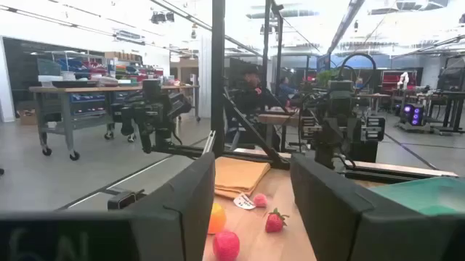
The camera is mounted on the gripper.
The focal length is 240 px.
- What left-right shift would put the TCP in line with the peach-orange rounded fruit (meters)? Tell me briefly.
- Approximately 0.035 metres to the left.
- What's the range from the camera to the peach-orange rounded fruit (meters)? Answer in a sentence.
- It's roughly 0.426 metres from the lens.
